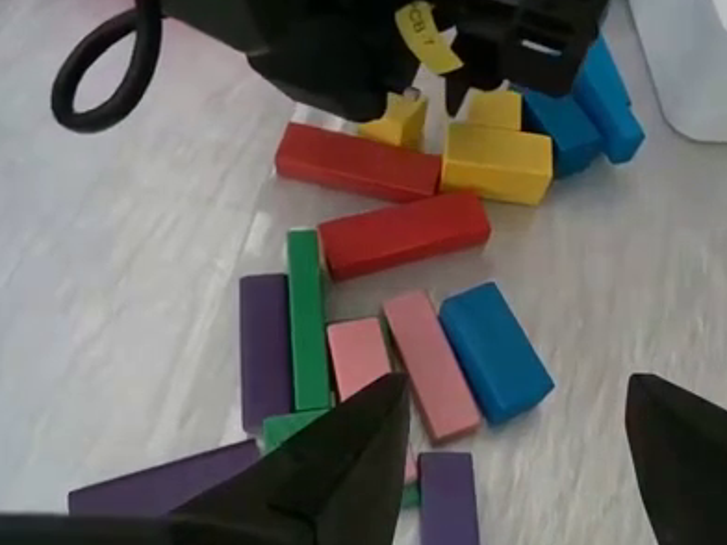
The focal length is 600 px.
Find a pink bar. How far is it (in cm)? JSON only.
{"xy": [431, 362], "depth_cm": 28.9}
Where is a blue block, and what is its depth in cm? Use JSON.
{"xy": [494, 349], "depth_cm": 28.5}
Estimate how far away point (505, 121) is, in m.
0.346
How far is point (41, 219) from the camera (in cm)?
30.9
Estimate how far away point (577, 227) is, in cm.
35.7
